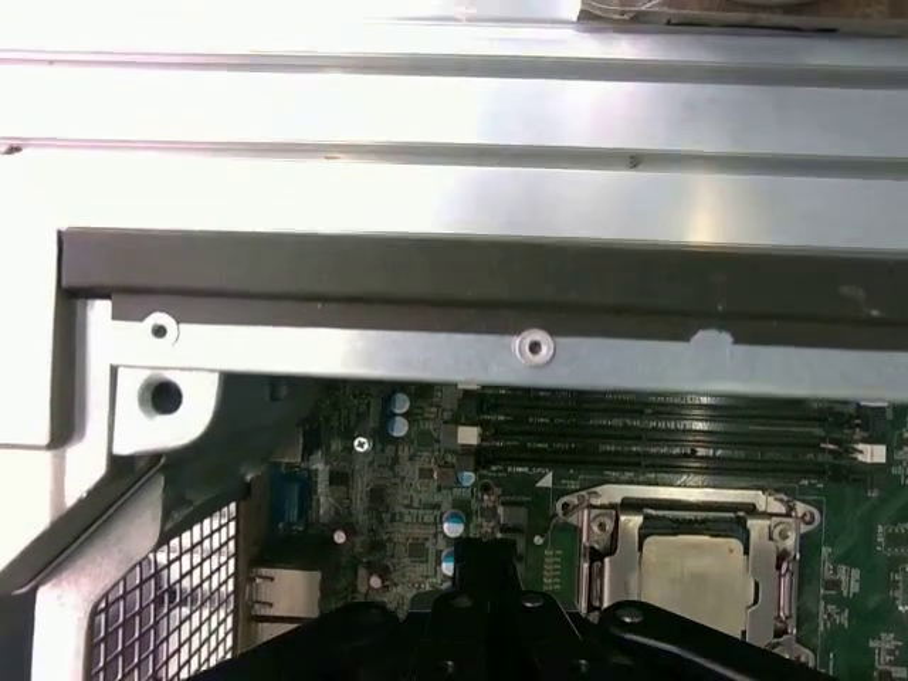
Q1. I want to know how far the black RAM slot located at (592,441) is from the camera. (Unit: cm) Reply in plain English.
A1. 21.9 centimeters from the camera.

